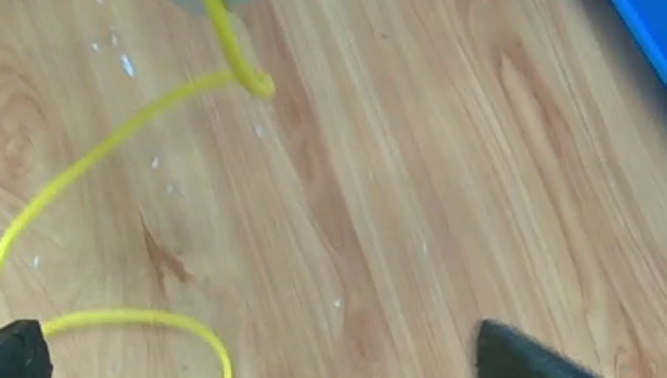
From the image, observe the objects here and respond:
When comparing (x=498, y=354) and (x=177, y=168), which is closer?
(x=498, y=354)

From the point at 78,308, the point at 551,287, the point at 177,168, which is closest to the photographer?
the point at 78,308

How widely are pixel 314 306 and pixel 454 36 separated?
0.407 feet

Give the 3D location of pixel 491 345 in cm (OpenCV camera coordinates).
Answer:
(2.9, 2.9, 14.0)

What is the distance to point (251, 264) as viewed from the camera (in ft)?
0.884

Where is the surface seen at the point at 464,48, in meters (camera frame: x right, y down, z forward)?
(0.052, -0.055, 0.315)

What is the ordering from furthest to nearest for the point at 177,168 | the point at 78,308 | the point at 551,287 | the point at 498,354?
the point at 551,287 → the point at 177,168 → the point at 78,308 → the point at 498,354

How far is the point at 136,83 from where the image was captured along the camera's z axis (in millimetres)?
276

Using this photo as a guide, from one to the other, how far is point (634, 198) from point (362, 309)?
124mm

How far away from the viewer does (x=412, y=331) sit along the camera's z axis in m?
0.279

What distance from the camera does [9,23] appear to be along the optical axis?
0.269 meters

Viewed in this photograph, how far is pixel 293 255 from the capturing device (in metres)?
0.274

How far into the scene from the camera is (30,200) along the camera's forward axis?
10.03 inches

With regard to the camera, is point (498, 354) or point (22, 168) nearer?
point (498, 354)

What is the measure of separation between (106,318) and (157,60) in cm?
9.7

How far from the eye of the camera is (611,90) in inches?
12.89

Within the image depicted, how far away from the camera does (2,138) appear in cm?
25.8

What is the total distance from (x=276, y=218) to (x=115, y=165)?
0.199 feet

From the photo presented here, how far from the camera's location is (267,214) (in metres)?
0.276

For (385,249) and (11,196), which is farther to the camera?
(385,249)

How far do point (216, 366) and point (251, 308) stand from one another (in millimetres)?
24

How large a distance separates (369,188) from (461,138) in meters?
0.044

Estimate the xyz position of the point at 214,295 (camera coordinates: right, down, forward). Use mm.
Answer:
(-42, 38, 263)
